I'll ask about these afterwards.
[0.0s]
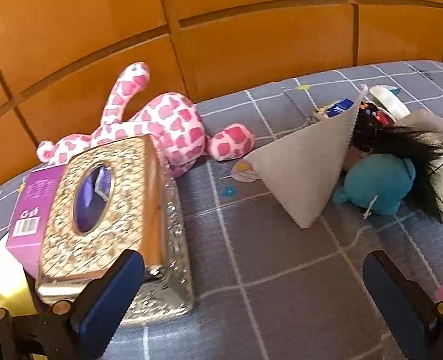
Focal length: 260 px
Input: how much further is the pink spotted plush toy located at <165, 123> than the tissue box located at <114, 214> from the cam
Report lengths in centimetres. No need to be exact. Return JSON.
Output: {"value_cm": 9}
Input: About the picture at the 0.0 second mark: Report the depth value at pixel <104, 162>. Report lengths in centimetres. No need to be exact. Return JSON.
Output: {"value_cm": 24}
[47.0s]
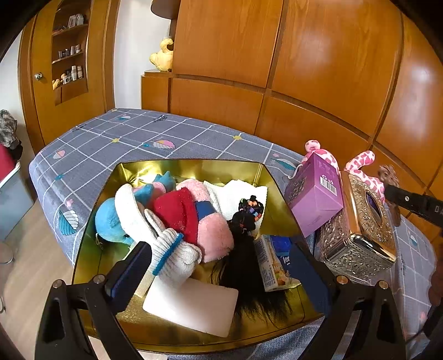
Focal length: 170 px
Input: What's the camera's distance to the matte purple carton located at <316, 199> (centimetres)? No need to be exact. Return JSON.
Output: {"value_cm": 21}
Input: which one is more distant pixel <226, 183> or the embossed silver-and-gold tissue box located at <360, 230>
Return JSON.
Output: {"value": "pixel <226, 183>"}
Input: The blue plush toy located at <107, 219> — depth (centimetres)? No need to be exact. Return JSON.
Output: {"value_cm": 16}
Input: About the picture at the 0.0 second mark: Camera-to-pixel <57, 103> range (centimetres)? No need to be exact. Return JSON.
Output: {"value_cm": 46}
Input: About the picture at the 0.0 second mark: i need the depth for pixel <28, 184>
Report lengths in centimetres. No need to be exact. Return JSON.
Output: {"value_cm": 26}
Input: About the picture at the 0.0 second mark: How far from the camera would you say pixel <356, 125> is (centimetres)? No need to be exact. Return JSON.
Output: {"value_cm": 29}
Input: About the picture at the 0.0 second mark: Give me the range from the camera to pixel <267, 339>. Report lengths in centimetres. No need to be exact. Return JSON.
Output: {"value_cm": 19}
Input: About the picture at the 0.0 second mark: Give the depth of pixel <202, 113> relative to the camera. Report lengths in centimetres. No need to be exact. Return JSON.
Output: {"value_cm": 46}
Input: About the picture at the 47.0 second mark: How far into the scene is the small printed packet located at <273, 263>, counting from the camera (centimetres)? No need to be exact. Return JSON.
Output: {"value_cm": 18}
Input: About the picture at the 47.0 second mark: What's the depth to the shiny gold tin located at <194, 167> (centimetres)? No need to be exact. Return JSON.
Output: {"value_cm": 31}
